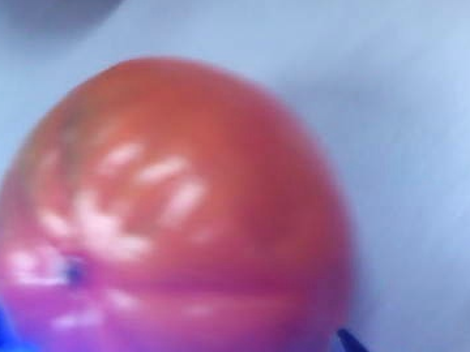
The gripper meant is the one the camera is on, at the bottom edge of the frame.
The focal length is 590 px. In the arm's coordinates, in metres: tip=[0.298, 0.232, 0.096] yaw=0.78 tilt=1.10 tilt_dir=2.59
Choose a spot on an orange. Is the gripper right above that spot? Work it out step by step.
Orange: pixel (170, 236)
Where the gripper would land: (123, 346)
Gap right in the picture ≈ 0.010 m
Gap up in the picture ≈ 0.017 m
Picture right, in the arm's axes = (cos(yaw), sin(yaw)) = (cos(0.78), sin(0.78)) = (0.711, 0.703)
Picture up, in the arm's axes = (-sin(yaw), cos(yaw)) = (-0.703, 0.711)
Move = gap right × picture right + gap up × picture up = 0.010 × (0.711, 0.703) + 0.017 × (-0.703, 0.711) = (-0.005, 0.019) m
Goal = tip + move = (0.298, 0.232) + (-0.005, 0.019) = (0.293, 0.251) m
Distance to move = √((-0.005)² + 0.019²) = 0.01965 m
Lined up (within 0.02 m)? 0.01965 < 0.02, so yes
